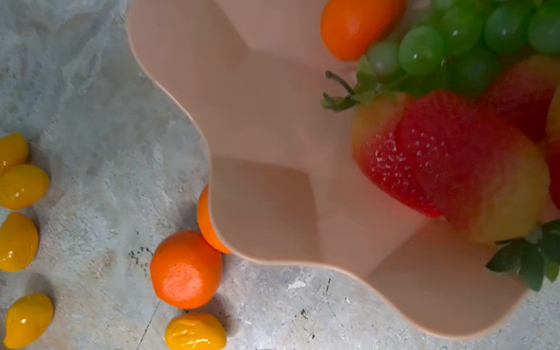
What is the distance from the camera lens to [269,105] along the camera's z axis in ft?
0.65

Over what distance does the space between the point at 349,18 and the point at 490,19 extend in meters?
0.06

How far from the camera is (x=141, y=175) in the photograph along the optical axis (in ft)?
0.83

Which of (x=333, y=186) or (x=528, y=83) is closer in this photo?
(x=528, y=83)

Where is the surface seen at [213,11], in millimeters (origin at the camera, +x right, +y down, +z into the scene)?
(-31, -74, 189)

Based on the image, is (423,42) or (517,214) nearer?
(517,214)

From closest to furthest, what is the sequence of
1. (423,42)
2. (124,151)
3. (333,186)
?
(423,42), (333,186), (124,151)

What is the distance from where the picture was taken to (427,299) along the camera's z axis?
141mm

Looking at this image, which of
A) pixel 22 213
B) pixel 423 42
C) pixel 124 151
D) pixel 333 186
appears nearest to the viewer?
pixel 423 42

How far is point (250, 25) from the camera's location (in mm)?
197

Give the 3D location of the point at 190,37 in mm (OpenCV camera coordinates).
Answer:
(-41, -60, 184)

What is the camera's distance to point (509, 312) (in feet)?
0.41

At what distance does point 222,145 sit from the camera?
18.1 cm

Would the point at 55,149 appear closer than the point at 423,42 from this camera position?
No

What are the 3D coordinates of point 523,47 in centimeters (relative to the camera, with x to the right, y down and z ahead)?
(10.3, -5.0, 15.2)

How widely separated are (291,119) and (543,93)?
0.11m

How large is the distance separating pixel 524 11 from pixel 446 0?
0.102ft

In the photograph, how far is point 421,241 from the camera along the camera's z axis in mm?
161

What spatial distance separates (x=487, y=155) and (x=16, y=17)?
321 mm

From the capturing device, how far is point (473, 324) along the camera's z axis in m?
0.13

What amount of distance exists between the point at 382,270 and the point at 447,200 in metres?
0.04

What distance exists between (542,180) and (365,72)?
0.282 feet

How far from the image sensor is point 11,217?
0.27 meters
